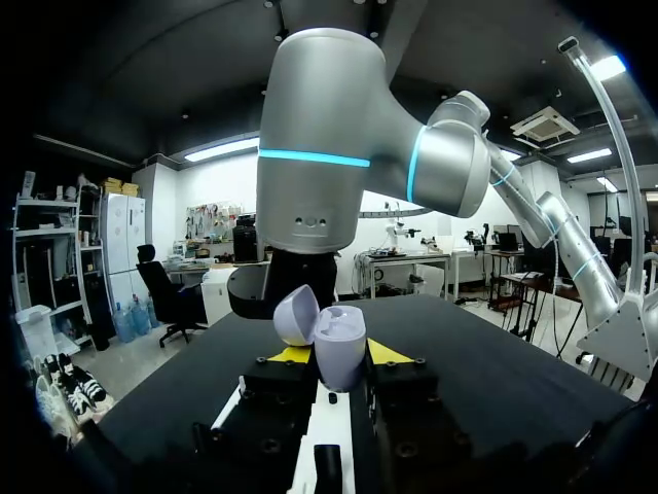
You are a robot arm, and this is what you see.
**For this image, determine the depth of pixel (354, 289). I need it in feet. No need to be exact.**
approx. 11 feet

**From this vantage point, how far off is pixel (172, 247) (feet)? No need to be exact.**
approx. 9 feet

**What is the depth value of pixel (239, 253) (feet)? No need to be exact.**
approx. 9 feet

